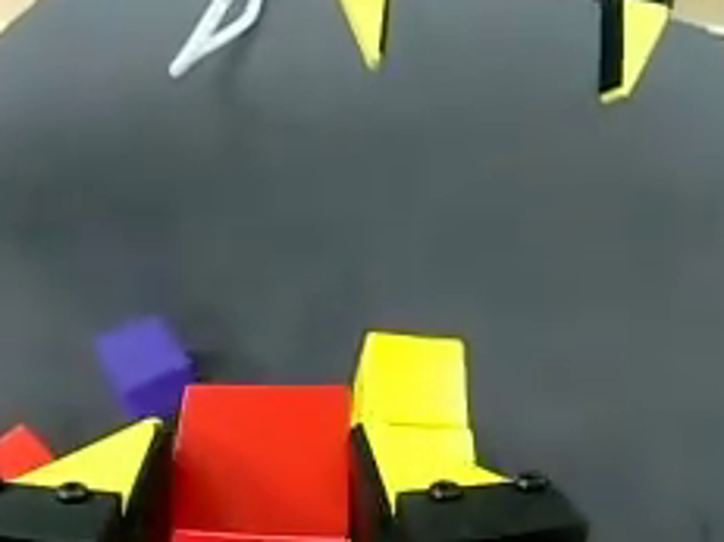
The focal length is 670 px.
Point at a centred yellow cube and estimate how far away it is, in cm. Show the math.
Pixel: (412, 374)
Edges: (355, 377), (465, 382)
Size in pixels = √((465 − 355)² + (382 − 377)²) = 110 px
Actual size ≈ 3.2 cm
Depth = focal length × actual size / size in pixels = 670 × 3.2 / 110 = 19.5 cm
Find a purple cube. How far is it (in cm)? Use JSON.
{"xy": [148, 364], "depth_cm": 25.1}
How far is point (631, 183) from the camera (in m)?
0.385
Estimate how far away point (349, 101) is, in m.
0.440
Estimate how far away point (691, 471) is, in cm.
23.8
